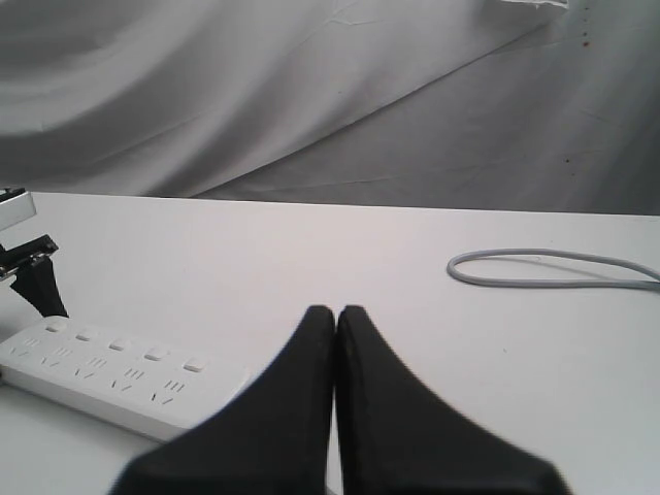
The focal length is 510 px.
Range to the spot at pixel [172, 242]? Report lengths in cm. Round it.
Approx. 68 cm.
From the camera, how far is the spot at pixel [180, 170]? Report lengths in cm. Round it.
Approx. 139 cm.
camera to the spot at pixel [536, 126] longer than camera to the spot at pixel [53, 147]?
No.
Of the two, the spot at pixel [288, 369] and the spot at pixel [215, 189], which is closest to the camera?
The spot at pixel [288, 369].
